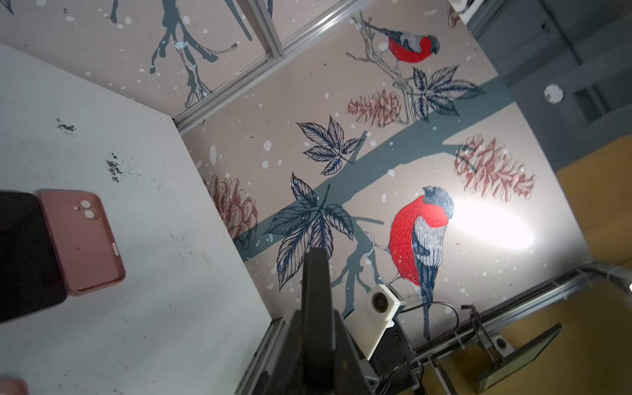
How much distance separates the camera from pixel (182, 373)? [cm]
Depth: 37.4 centimetres.
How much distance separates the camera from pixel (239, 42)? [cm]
Depth: 64.5 centimetres.
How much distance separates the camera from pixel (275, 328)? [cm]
Depth: 70.7 centimetres.
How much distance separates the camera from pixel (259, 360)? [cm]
Depth: 56.2 centimetres.
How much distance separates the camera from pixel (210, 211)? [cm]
Depth: 68.1 centimetres.
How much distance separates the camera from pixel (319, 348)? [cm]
Depth: 6.6 centimetres.
